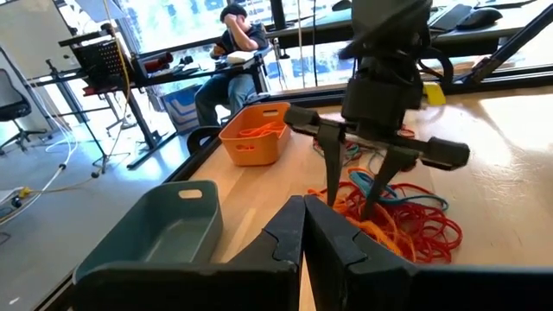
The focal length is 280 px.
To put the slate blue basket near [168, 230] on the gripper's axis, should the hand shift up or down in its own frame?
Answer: down
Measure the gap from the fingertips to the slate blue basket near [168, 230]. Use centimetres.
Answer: 31.2 cm
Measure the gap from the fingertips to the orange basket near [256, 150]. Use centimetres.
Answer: 35.6 cm
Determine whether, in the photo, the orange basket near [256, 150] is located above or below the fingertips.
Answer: above
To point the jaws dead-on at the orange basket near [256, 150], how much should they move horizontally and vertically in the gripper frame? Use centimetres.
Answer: 4.9 cm to the left, 9.0 cm down
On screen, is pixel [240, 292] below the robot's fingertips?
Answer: yes
